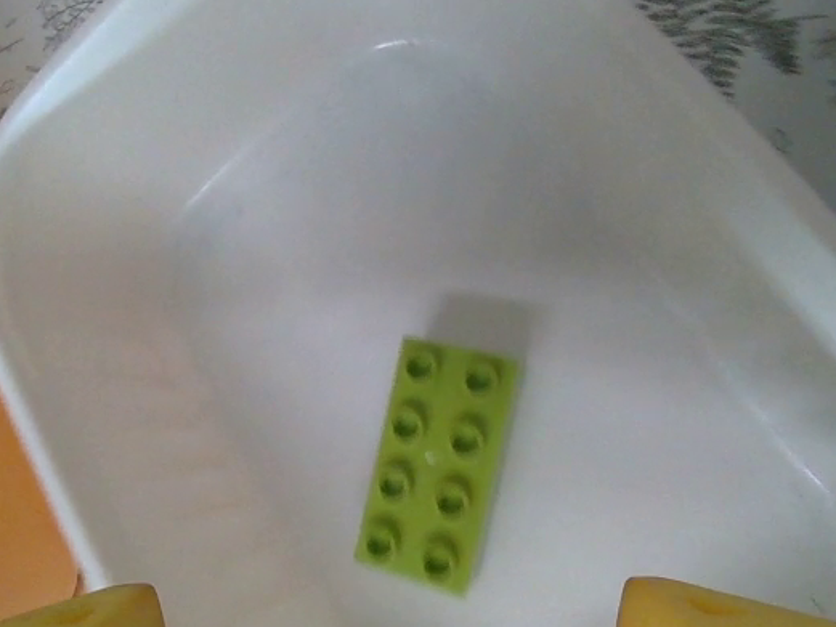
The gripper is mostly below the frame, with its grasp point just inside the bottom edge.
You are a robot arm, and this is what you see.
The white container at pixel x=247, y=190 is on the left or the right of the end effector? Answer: left
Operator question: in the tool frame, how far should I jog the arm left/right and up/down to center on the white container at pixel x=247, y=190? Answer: left: 46 millimetres, up: 39 millimetres
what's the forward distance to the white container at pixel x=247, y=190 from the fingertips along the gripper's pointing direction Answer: 148 millimetres
